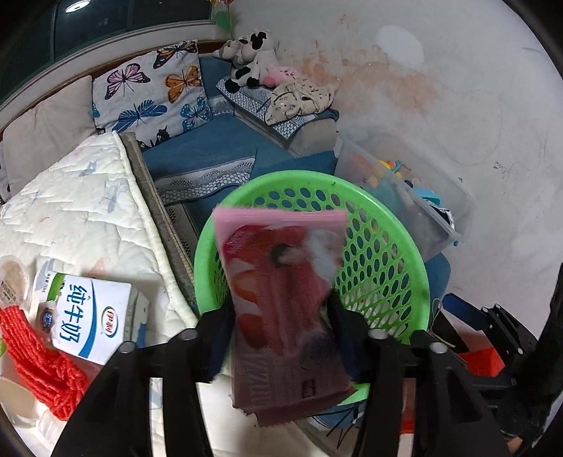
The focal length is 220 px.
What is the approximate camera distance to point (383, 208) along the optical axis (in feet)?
0.91

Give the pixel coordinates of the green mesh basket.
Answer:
(398, 225)

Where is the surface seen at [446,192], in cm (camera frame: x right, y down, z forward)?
(58.1, -16.3, 58.2)

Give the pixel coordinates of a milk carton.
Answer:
(88,323)

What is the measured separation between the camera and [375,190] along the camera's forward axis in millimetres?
520

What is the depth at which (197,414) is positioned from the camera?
0.136ft

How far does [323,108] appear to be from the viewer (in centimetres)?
74.8

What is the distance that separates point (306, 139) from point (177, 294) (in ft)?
2.55

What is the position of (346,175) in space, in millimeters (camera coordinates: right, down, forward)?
(186, -181, 579)

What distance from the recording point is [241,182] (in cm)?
67.1

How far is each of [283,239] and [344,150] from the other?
1.712ft

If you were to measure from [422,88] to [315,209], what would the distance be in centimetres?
65.0

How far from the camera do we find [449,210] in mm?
593

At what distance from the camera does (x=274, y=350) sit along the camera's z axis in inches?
3.75

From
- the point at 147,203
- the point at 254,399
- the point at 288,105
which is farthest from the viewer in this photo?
the point at 288,105

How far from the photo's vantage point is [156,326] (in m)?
0.15

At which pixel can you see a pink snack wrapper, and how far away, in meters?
[282,281], 0.099 meters

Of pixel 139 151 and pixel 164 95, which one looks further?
pixel 164 95

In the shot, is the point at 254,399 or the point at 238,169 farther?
the point at 238,169

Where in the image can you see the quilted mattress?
(77, 211)
